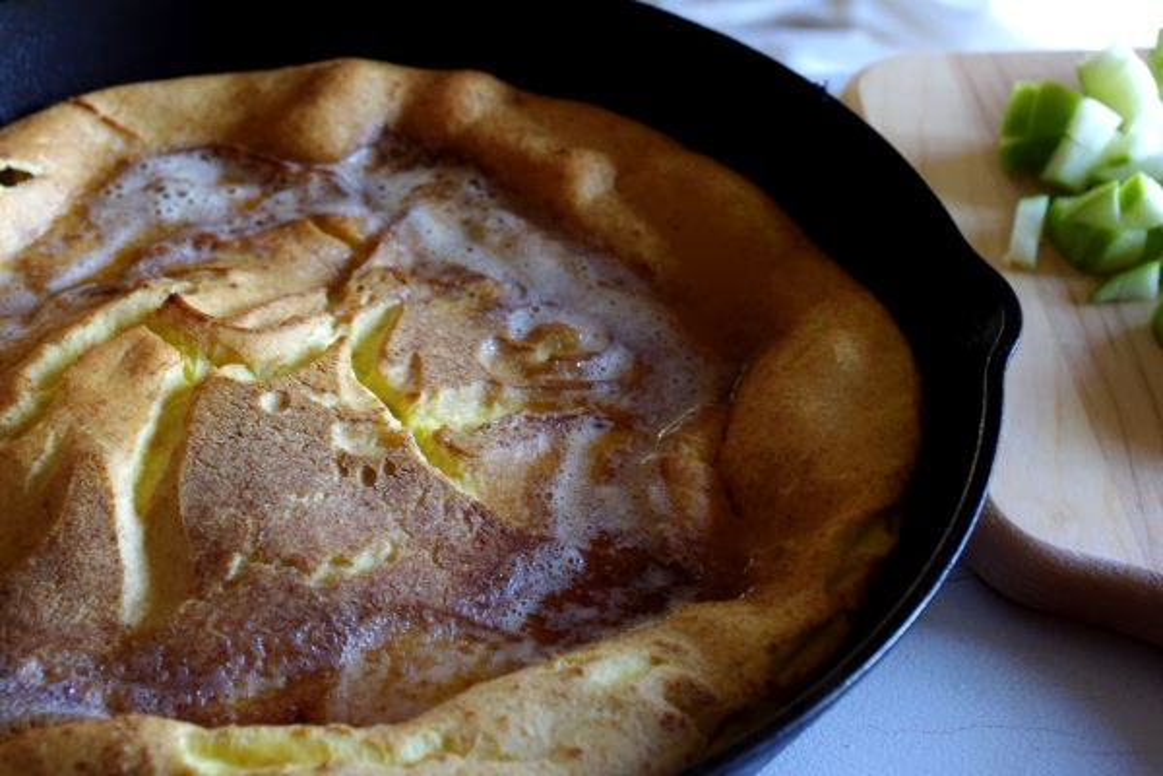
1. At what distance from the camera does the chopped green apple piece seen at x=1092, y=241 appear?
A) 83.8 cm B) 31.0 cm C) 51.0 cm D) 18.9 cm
C
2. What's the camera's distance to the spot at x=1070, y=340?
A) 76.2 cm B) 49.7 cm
B
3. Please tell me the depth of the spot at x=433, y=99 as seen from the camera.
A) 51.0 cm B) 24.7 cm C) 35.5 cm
A
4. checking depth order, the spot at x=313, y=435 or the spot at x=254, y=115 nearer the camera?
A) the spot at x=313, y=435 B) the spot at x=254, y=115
A
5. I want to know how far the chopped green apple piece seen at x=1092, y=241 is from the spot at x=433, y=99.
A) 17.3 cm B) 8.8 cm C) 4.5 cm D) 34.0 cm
A
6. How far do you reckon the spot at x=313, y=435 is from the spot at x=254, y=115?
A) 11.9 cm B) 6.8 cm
A
